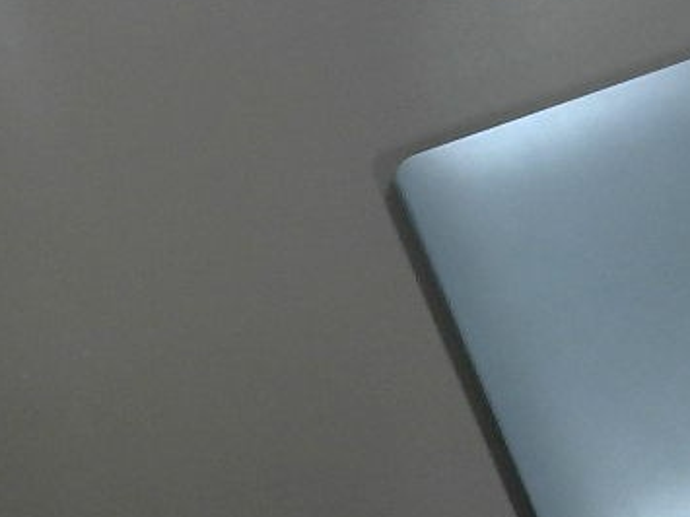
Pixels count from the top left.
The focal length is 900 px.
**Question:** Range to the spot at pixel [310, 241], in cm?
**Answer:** 42.5 cm

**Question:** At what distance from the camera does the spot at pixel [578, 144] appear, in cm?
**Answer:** 43.6 cm

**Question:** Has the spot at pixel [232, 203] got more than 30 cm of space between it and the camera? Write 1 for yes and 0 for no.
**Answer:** 1

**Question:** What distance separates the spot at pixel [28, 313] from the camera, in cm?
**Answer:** 40.8 cm

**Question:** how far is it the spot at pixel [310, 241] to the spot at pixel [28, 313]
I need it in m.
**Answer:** 0.133 m

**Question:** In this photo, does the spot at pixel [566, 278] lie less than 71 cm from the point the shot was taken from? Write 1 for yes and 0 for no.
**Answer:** 1

